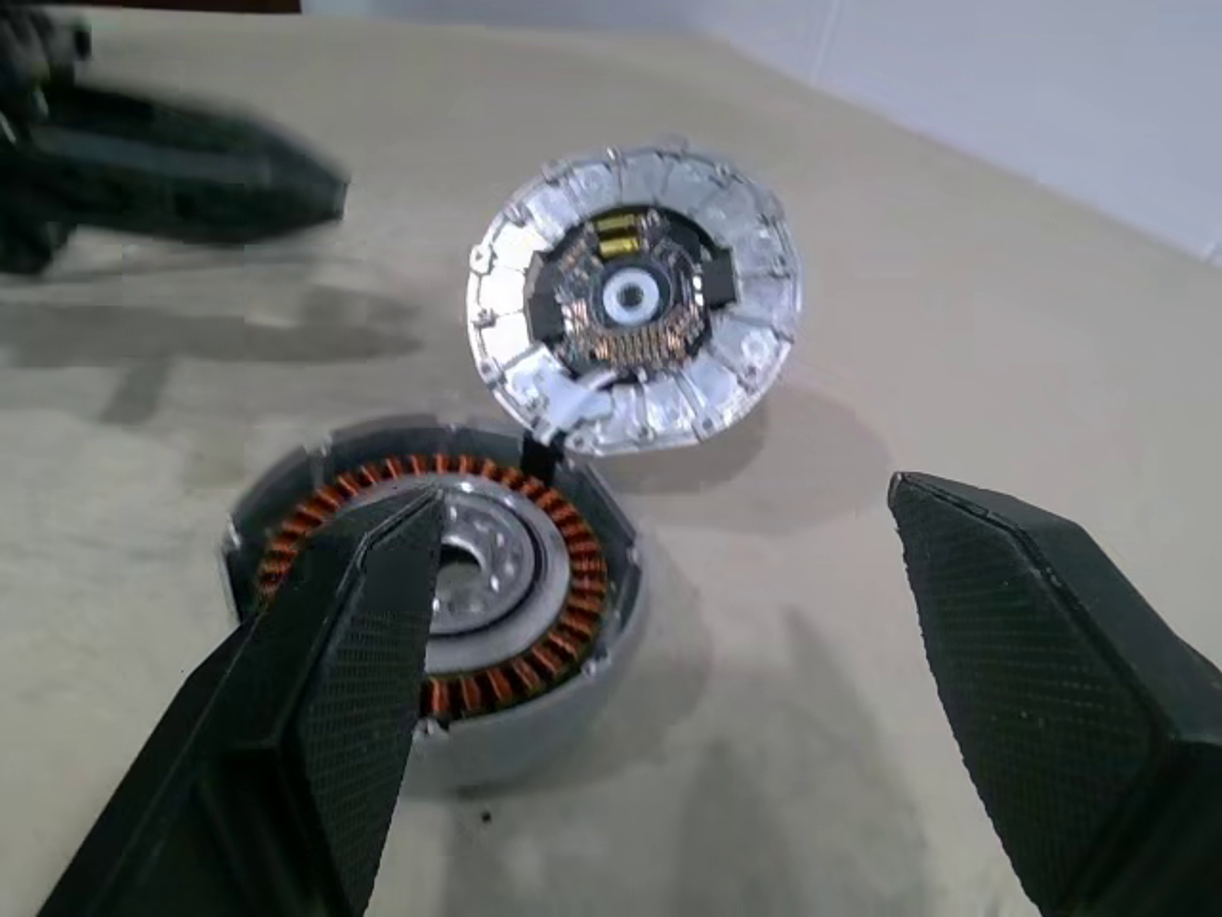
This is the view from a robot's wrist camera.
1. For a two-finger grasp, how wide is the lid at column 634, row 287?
9.1 cm
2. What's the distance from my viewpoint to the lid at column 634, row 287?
21.2 cm
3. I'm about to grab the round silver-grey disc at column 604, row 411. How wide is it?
9.1 cm
